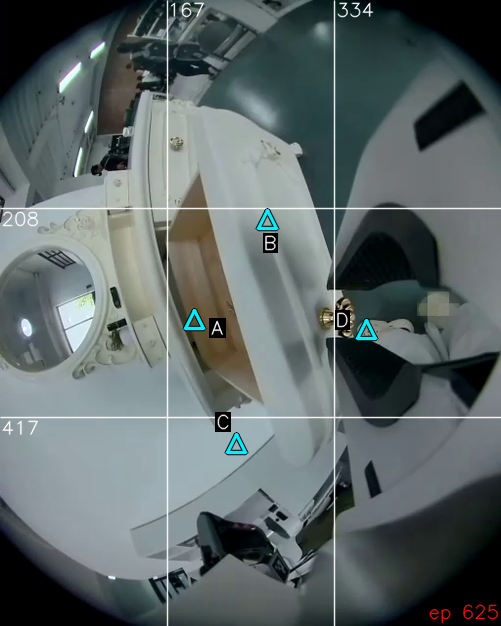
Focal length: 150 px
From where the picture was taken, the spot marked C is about eighty-four centimetres away.
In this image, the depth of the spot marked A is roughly thirty-three centimetres.
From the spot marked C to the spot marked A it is one hundred five centimetres.
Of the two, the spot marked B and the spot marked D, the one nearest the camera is the spot marked B.
